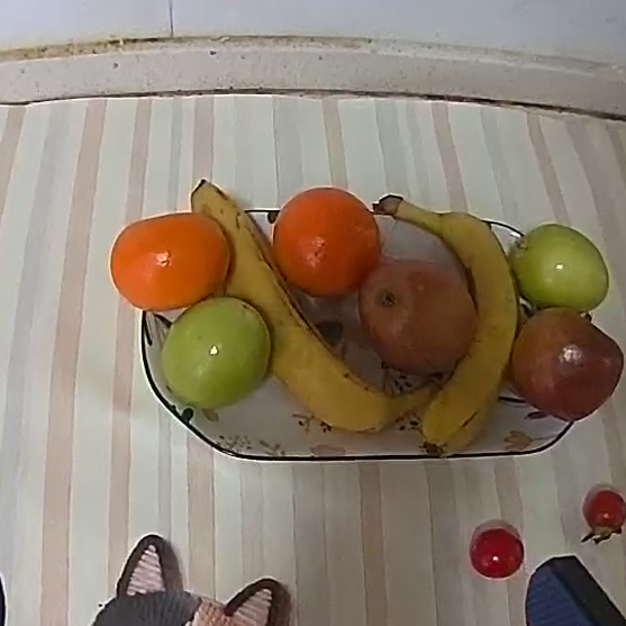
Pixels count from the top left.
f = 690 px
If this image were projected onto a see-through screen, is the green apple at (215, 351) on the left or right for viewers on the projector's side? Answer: Left.
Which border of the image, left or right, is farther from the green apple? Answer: Right.
